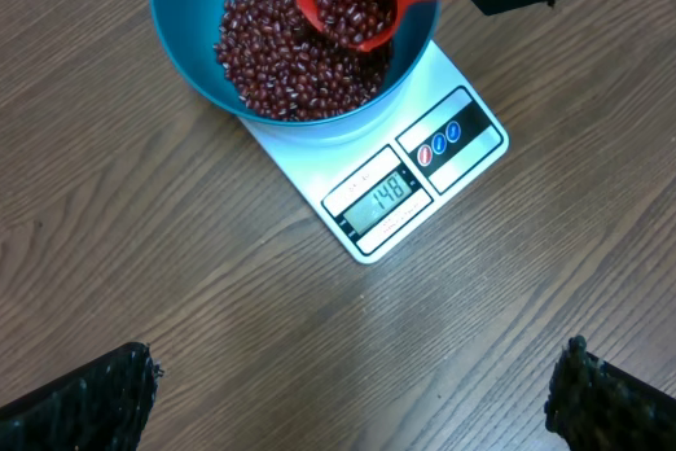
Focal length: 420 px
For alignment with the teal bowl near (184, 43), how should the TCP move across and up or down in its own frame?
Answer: It's 10.6 cm to the left and 5.6 cm up in the gripper's frame.
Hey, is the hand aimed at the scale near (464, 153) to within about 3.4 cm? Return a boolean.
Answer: False
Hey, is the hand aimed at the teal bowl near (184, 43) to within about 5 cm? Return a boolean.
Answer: False
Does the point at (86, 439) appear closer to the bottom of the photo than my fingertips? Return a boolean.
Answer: True.
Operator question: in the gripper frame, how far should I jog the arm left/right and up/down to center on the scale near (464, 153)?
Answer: To center the scale near (464, 153) on the tool axis, the gripper moves 7.9 cm to the right and 2.4 cm down.
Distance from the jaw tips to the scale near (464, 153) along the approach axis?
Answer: Still 24.0 cm.
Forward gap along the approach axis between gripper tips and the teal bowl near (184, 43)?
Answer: Still 20.3 cm.
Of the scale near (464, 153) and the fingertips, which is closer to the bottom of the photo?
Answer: The fingertips are nearer the bottom of the photo than the scale near (464, 153).
